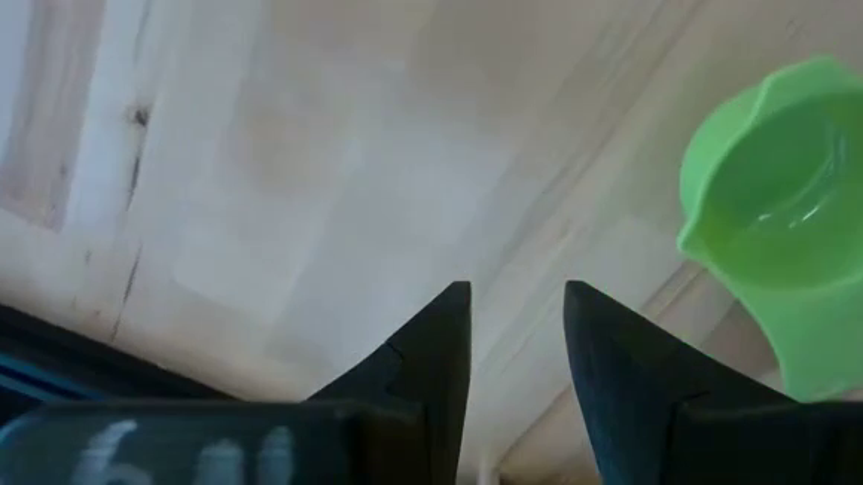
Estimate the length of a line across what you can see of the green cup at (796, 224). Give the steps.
Physical size ≈ 7.6 cm
Edge pixels: (757, 323), (855, 75)
Size in pixels = √((855 − 757)² + (323 − 75)²) = 267 px
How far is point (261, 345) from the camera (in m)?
0.210
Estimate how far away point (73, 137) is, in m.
0.168
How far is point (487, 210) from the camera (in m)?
0.174
